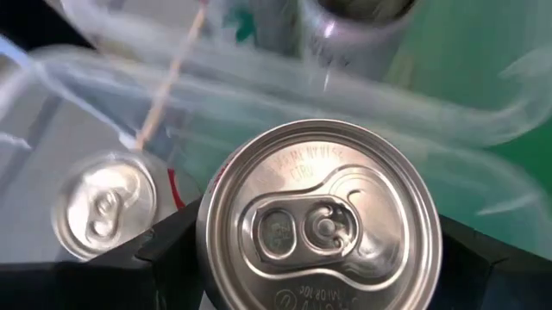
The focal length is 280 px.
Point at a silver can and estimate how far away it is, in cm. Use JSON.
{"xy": [319, 228], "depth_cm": 7.2}
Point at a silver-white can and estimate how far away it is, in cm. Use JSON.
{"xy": [351, 29], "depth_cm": 13.9}
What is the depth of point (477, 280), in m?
0.063
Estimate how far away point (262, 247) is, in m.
0.071
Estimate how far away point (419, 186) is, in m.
0.072
